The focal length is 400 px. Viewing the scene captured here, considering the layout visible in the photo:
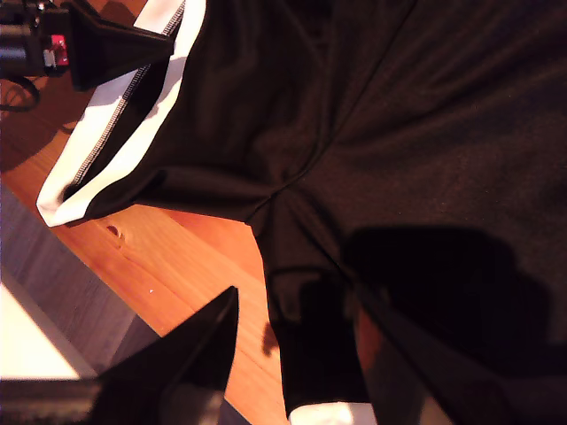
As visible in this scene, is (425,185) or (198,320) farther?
(425,185)

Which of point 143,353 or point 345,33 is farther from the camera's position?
point 345,33

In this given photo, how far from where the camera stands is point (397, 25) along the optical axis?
0.28 metres

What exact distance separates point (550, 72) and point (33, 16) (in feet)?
1.08

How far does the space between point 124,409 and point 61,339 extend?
401mm

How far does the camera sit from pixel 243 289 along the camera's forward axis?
12.43 inches

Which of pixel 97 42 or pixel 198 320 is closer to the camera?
pixel 198 320

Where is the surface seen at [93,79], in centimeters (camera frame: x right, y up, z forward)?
(-14.7, 10.0, 30.4)

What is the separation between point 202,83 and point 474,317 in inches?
11.15

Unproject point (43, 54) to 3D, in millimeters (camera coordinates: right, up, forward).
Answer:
(-167, 108, 275)

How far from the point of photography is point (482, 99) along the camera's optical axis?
0.846 feet

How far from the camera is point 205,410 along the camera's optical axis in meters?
0.10

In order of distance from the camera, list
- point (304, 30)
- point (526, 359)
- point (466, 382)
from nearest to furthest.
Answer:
point (466, 382)
point (526, 359)
point (304, 30)

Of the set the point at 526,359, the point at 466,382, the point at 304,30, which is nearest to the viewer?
the point at 466,382

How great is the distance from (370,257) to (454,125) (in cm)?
10.2

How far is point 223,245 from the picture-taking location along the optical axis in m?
0.33

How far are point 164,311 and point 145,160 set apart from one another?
0.442 ft

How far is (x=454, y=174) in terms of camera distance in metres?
0.26

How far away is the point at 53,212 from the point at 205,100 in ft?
0.60

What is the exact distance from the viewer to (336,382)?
0.789 ft

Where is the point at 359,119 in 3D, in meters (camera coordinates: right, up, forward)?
(0.051, 0.067, 0.290)

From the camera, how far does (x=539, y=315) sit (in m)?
0.23

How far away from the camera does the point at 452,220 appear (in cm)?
25.6
